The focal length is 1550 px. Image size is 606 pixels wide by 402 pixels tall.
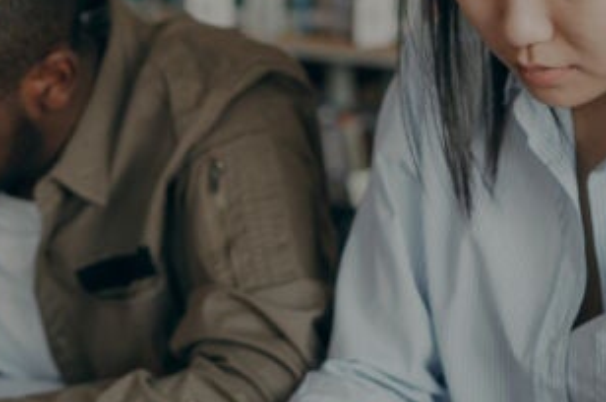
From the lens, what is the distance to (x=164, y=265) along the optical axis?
1494 millimetres

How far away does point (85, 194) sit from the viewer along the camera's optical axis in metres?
1.48

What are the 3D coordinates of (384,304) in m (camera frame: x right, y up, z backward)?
(0.07, -0.09, -1.33)

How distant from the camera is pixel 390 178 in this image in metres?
1.35

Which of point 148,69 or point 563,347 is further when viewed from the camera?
point 148,69

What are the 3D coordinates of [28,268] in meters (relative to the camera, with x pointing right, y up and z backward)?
(-0.28, -0.07, -1.58)

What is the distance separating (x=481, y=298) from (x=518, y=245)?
0.06 meters

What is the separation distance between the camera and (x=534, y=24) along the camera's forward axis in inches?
43.2

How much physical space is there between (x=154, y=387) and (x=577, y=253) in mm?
378

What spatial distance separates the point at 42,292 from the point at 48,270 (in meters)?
0.02

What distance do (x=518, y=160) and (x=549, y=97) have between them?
0.54 ft

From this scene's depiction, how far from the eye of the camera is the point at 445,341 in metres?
1.32

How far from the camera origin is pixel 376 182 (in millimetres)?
1358

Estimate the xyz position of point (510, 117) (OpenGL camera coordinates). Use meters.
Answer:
(0.18, 0.07, -1.32)

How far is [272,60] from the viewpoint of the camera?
152 cm

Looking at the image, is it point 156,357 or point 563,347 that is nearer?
point 563,347

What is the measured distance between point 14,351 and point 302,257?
0.37 meters

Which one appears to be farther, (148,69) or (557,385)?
(148,69)

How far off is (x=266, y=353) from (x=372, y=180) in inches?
7.1

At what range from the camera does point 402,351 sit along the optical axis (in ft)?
4.37

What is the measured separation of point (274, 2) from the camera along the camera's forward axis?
3.14m
